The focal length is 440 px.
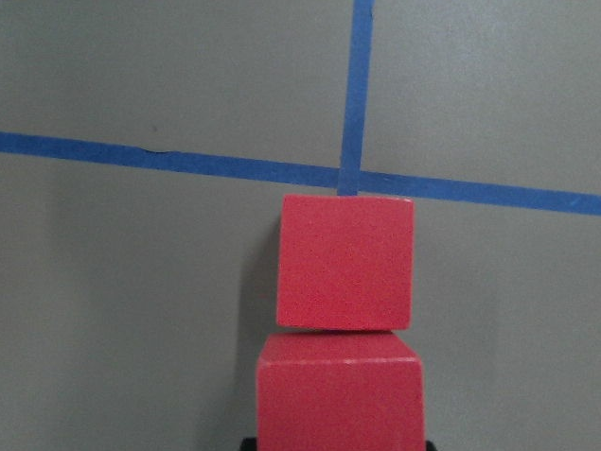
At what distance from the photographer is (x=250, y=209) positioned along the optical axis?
21.3 cm

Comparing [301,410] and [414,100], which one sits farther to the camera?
[414,100]

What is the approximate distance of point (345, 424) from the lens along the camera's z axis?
131mm

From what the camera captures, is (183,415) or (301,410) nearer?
(301,410)

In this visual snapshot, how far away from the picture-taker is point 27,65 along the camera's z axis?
8.52 inches

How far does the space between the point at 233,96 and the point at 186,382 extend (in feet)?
0.46

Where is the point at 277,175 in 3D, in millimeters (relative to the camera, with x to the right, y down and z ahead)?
(-11, -25, 213)

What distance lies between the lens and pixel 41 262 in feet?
0.70

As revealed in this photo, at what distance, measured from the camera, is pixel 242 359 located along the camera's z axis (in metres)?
0.21

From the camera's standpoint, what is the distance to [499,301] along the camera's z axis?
211 millimetres

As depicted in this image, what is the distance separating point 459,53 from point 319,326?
5.88 inches

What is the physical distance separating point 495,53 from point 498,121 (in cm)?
3.4

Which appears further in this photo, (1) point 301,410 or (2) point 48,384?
(2) point 48,384

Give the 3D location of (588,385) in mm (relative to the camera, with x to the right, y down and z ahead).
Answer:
(138, 77, 209)

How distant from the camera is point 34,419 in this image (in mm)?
214

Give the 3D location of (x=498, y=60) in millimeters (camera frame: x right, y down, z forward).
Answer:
(96, -80, 212)

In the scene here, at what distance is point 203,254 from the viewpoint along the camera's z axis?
21.3 cm

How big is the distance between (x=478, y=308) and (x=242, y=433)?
0.423 feet

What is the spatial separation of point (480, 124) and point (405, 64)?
47 millimetres

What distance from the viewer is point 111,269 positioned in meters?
0.21

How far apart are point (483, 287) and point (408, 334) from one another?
0.04 metres
